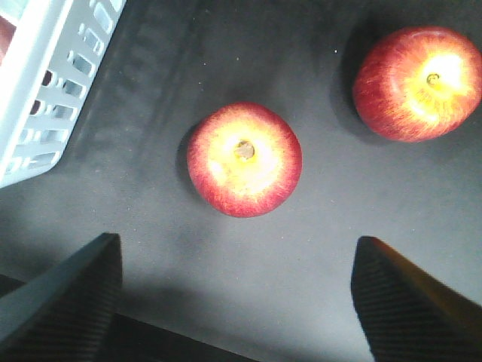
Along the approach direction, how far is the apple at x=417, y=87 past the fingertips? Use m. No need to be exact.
0.15 meters

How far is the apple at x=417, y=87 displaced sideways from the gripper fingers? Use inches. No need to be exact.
right: 5 inches

